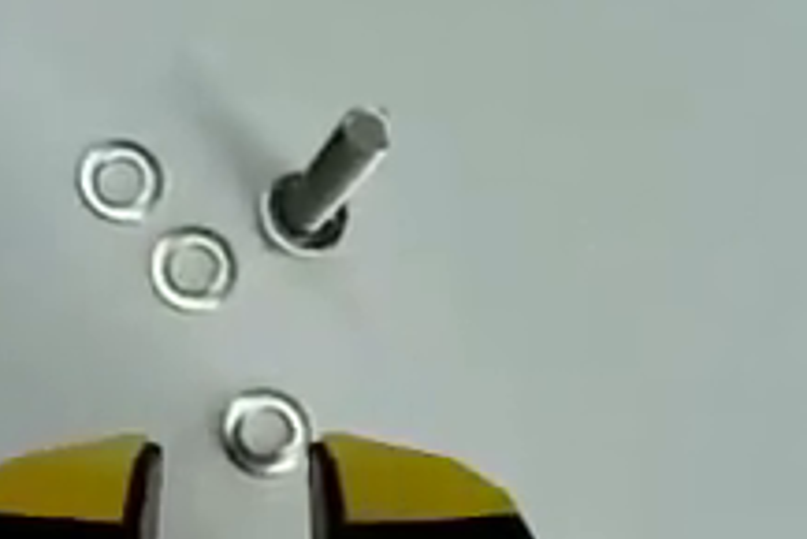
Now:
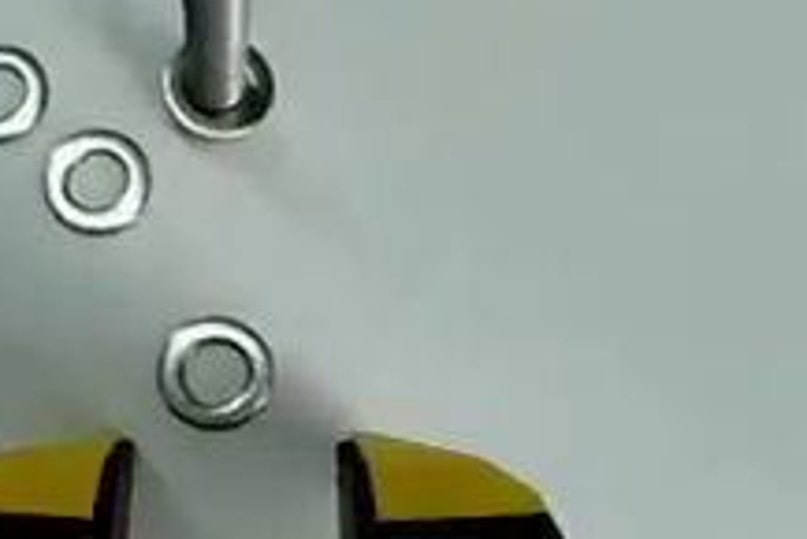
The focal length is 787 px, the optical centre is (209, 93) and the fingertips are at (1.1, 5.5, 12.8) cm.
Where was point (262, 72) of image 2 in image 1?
[340, 210]
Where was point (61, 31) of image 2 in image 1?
[180, 139]
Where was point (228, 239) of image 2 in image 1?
[294, 332]
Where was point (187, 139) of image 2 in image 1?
[273, 250]
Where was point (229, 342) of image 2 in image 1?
[280, 413]
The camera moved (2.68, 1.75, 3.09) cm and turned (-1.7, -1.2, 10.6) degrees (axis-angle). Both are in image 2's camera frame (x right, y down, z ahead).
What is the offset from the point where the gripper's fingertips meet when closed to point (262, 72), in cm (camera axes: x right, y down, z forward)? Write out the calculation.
Same point in image 1: (340, 210)
Lens distortion: small
Without the rotation = (340, 210) rotated by (1.7, 1.2, -10.6) degrees = (374, 159)
Disparity in x = 374 − 262 = 112 px
Pixels from centre = 374 − 209 = 165 px
Depth = (focal length × move right − pixels from centre × move ahead) ÷ disparity = (787 × 2.68 − 165 × 3.09) ÷ 112 = (2109.16 − 509.85) ÷ 112 = 1599.31 ÷ 112 = 14.3 cm
Right of the camera = (x − centre x) × depth ÷ focal length = (262 − 209) × 14.3 ÷ 787 = 1.0 cm
Down from the camera = (y − centre y) × depth ÷ focal length = (72 − 93) × 14.3 ÷ 787 = -0.4 cm
Offset = (right, down, depth) − fingertips = (1.0, -0.4, 14.3) − (1.1, 5.5, 12.8) = (-0.1, -5.9, 1.5) cm
Between the fingers? no
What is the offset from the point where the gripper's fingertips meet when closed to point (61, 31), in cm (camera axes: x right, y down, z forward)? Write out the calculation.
Same point in image 1: (180, 139)
Lens distortion: small
Without the rotation = (180, 139) rotated by (1.7, 1.2, -10.6) degrees = (203, 119)
Disparity in x = 203 − 61 = 142 px
Pixels from centre = 203 − 209 = -6 px
Depth = (focal length × move right − pixels from centre × move ahead) ÷ disparity = (787 × 2.68 − (-6) × 3.09) ÷ 142 = (2109.16 − (-18.54)) ÷ 142 = 2127.7 ÷ 142 = 15.0 cm
Right of the camera = (x − centre x) × depth ÷ focal length = (61 − 209) × 15.0 ÷ 787 = -2.8 cm
Down from the camera = (y − centre y) × depth ÷ focal length = (31 − 93) × 15.0 ÷ 787 = -1.2 cm
Offset = (right, down, depth) − fingertips = (-2.8, -1.2, 15.0) − (1.1, 5.5, 12.8) = (-3.9, -6.7, 2.2) cm
Between the fingers? no
